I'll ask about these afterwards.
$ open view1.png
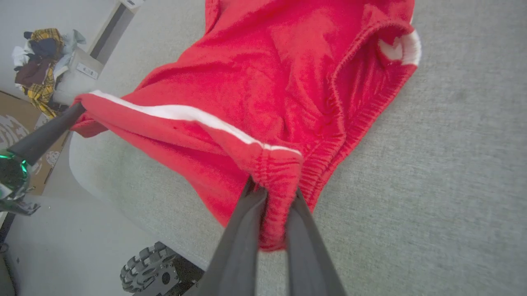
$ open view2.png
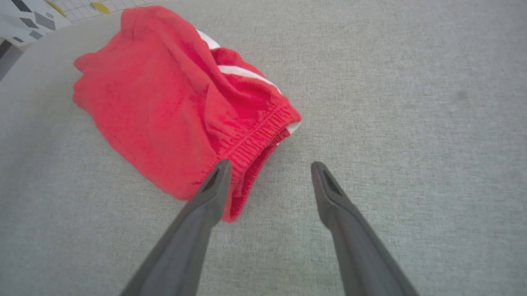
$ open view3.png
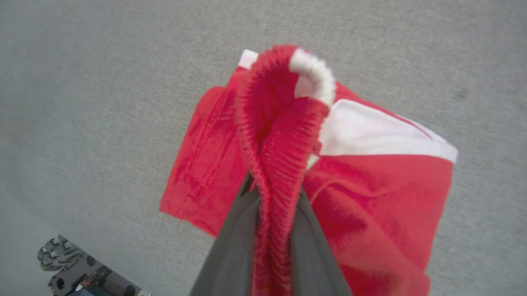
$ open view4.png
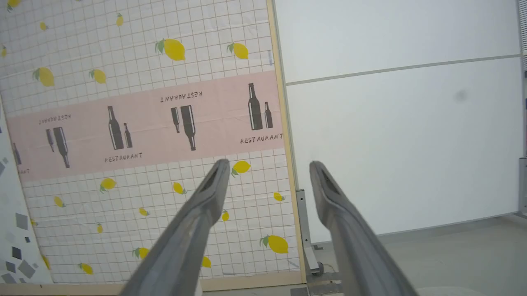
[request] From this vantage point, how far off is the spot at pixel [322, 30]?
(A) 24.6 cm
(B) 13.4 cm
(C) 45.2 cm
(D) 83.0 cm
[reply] (D) 83.0 cm
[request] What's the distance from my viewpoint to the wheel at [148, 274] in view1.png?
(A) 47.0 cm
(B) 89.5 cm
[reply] (A) 47.0 cm
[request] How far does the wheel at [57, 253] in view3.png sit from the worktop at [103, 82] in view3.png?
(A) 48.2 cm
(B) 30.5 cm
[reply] (A) 48.2 cm
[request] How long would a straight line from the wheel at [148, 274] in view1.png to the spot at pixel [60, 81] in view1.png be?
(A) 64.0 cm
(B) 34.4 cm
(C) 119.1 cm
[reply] (C) 119.1 cm
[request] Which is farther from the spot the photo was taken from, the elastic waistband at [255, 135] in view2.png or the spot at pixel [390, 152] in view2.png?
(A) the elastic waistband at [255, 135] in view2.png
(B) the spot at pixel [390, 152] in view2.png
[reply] (B) the spot at pixel [390, 152] in view2.png
